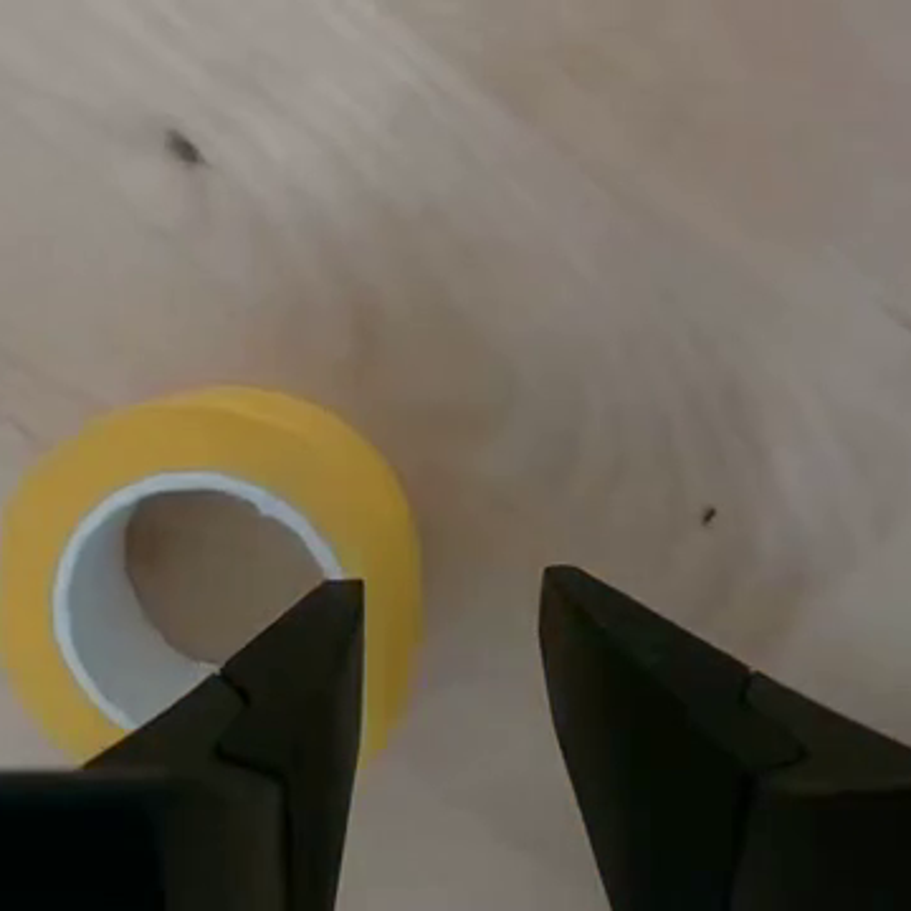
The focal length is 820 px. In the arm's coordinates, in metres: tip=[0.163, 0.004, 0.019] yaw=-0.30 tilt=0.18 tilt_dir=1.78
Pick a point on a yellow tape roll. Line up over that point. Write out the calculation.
Yellow tape roll: at (251, 444)
Where the gripper would land: (450, 532)
Offset right in the picture ≈ -0.028 m
Offset up in the picture ≈ 0.019 m
Picture right, in the arm's axes = (cos(yaw), sin(yaw)) = (cos(-0.30), sin(-0.30)) = (0.955, -0.296)
Picture up, in the arm's axes = (-sin(yaw), cos(yaw)) = (0.296, 0.955)
Move = offset right * picture right + offset up * picture up = -0.028 * (0.955, -0.296) + 0.019 * (0.296, 0.955) = (-0.021, 0.026) m
Target = tip + move = (0.163, 0.004) + (-0.021, 0.026) = (0.142, 0.030) m
Length of the move = sqrt((-0.021)^2 + 0.026^2) = 0.033 m
Already lined up (within 0.02 m)? 0.033 >= 0.02, so no
